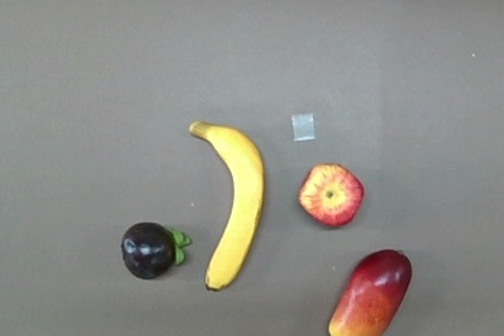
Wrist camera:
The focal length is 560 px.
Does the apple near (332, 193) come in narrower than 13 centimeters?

yes

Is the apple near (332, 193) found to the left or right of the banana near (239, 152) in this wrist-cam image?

right

